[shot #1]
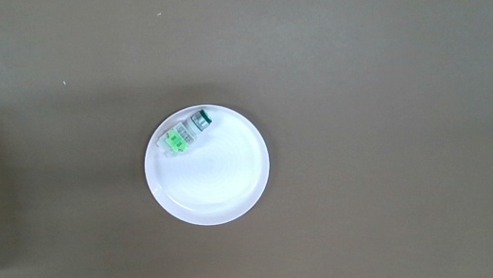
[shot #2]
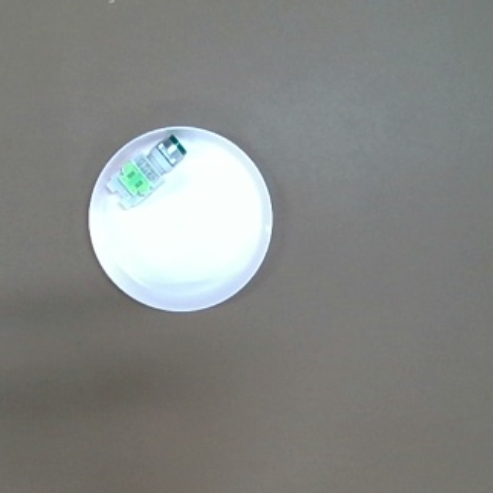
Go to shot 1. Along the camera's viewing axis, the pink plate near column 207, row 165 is 56.2 cm out.
